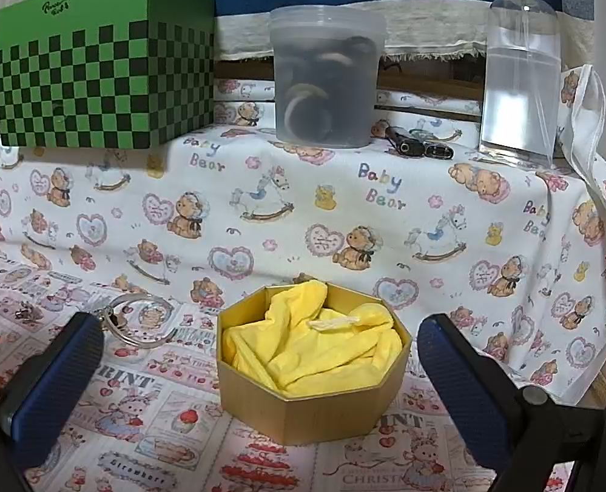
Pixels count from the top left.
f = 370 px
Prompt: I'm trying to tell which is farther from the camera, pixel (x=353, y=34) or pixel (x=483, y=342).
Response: pixel (x=483, y=342)

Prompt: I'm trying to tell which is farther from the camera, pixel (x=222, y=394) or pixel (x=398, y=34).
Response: pixel (x=398, y=34)

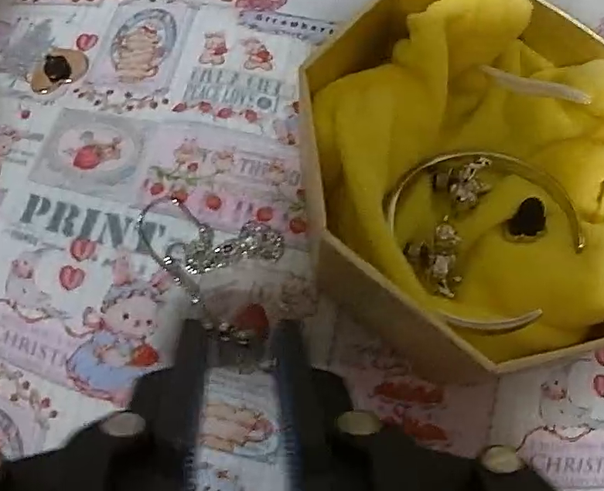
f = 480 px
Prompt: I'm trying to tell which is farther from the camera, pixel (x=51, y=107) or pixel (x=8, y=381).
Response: pixel (x=51, y=107)

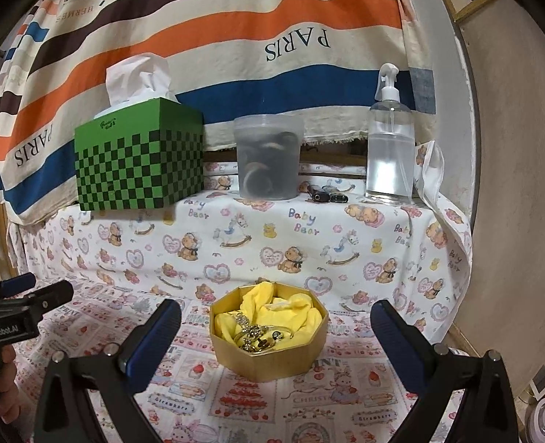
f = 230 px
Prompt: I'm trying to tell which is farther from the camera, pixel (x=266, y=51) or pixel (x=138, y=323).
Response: pixel (x=266, y=51)

